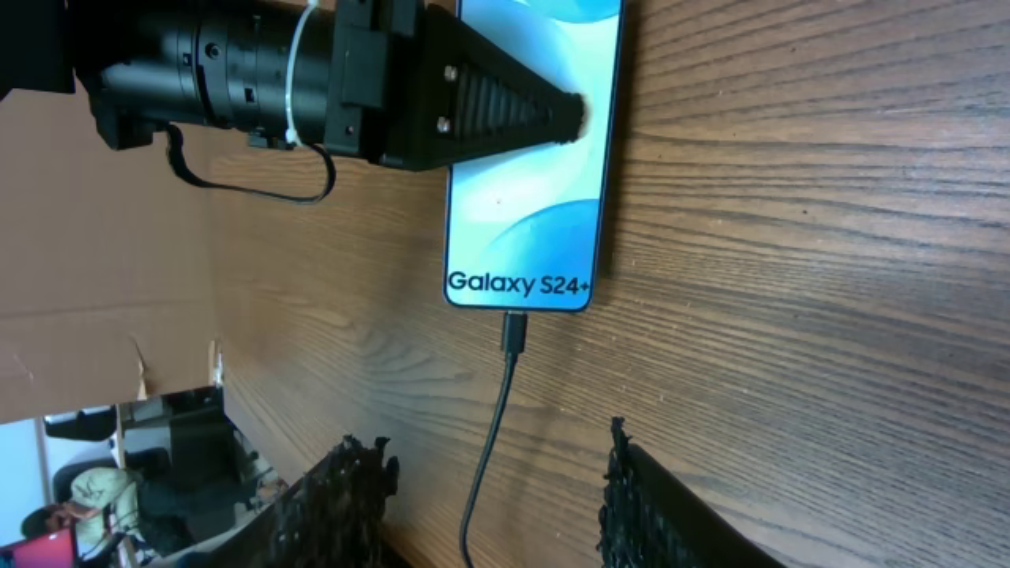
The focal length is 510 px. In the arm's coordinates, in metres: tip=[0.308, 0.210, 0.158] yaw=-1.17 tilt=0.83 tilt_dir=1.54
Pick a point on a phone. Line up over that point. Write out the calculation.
Phone: pixel (524, 215)
Spot straight below the gripper: (789, 332)
Offset right in the image ≈ -0.104 m
Offset up in the image ≈ 0.049 m
Image right, in the arm's axes = (cos(yaw), sin(yaw)) = (cos(-1.17), sin(-1.17)) = (0.390, -0.921)
Image up, in the arm's axes = (-sin(yaw), cos(yaw)) = (0.921, 0.390)
Move = offset right × image right + offset up × image up = -0.104 × (0.390, -0.921) + 0.049 × (0.921, 0.390) = (0.005, 0.115) m
New position = tip + move = (0.308, 0.210) + (0.005, 0.115) = (0.313, 0.325) m
Length of the move = √(0.005² + 0.115²) = 0.115 m
Lined up already (within 0.02 m)? 0.115 ≥ 0.02, so no
